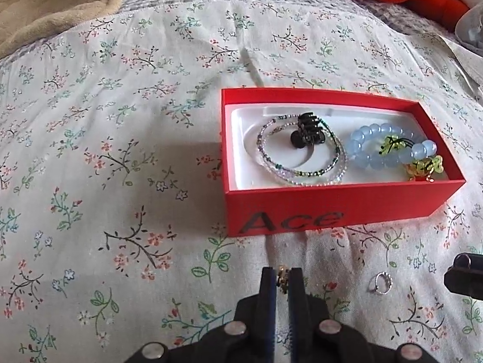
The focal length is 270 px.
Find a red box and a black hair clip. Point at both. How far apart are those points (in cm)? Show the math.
Red box: pixel (285, 208), depth ≈ 15.6 cm
Black hair clip: pixel (307, 134), depth ≈ 17.4 cm
Difference across the image ≈ 5.2 cm
Depth difference = 17.4 - 15.6 = 1.8 cm
Total distance = √(difference across the image² + depth difference²) = √(5.2² + 1.8²) = 5.5 cm
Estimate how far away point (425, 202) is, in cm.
18.6
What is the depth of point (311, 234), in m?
0.19
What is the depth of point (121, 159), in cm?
20.0
